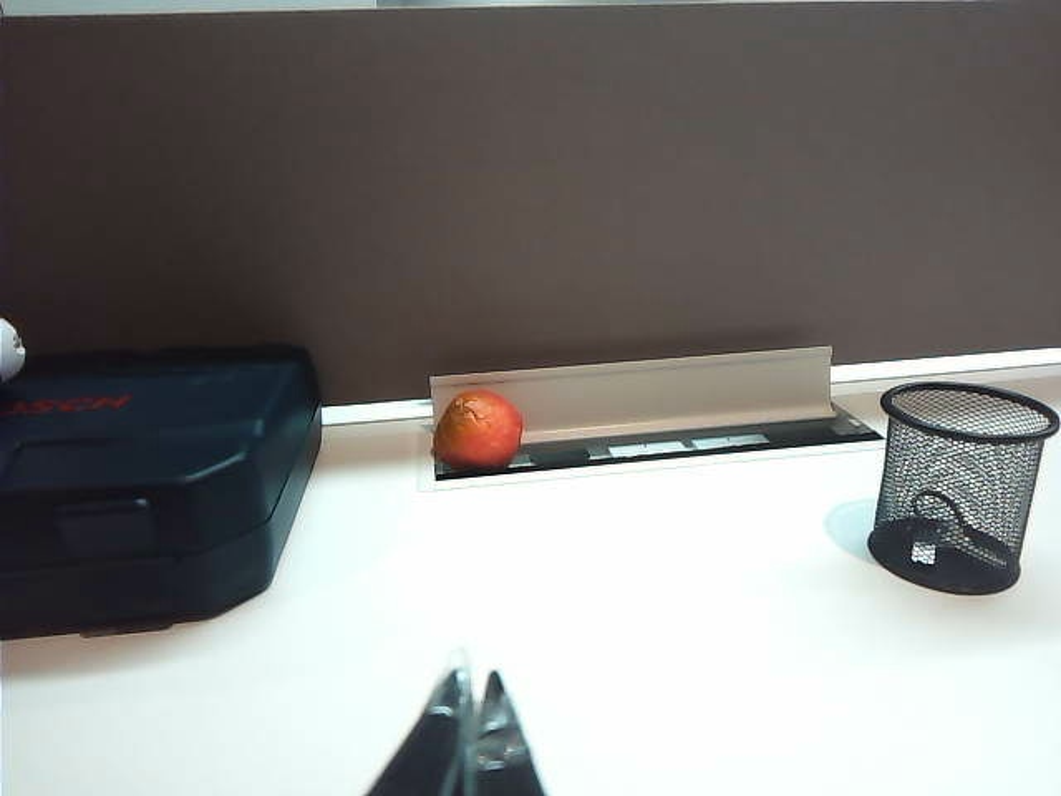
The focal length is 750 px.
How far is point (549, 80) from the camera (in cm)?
60.8
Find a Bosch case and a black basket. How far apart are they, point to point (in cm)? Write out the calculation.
Bosch case: pixel (156, 471), depth: about 40.9 cm
Black basket: pixel (964, 440), depth: about 40.0 cm
Difference across the image: about 43.2 cm
Depth difference = 40.9 - 40.0 = 0.9 cm
Total distance = sqrt(difference across the image^2 + depth difference^2) = sqrt(43.2^2 + 0.9^2) = 43.2 cm
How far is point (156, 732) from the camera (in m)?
0.350
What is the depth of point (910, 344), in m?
0.745
